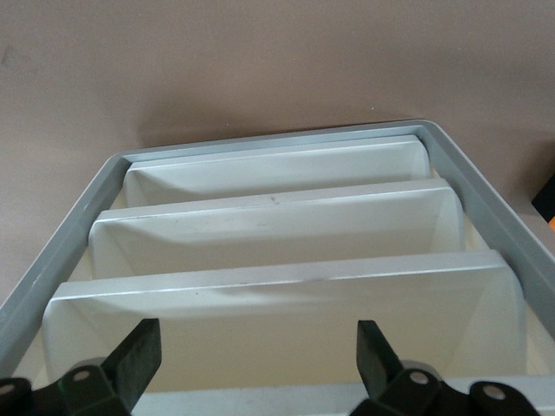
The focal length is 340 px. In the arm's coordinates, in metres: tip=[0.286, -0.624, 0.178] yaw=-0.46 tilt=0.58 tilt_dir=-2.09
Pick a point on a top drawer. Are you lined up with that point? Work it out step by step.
Top drawer: at (260, 400)
Going straight down, the gripper lands at: (262, 293)
Error right in the picture ≈ 0.004 m
Error up in the picture ≈ 0.011 m, ignoring height (the point only appears below the landing spot because of the viewpoint)
Picture right, in the arm's axes = (cos(yaw), sin(yaw)) = (cos(-0.46), sin(-0.46)) = (0.896, -0.444)
Picture up, in the arm's axes = (-sin(yaw), cos(yaw)) = (0.444, 0.896)
Move = error right · picture right + error up · picture up = 0.004 · (0.896, -0.444) + 0.011 · (0.444, 0.896) = (0.008, 0.008) m
Goal = tip + move = (0.286, -0.624) + (0.008, 0.008) = (0.294, -0.616) m
Length of the move = √(0.008² + 0.008²) = 0.011 m
Lined up (within 0.02 m)? 0.011 < 0.02, so yes
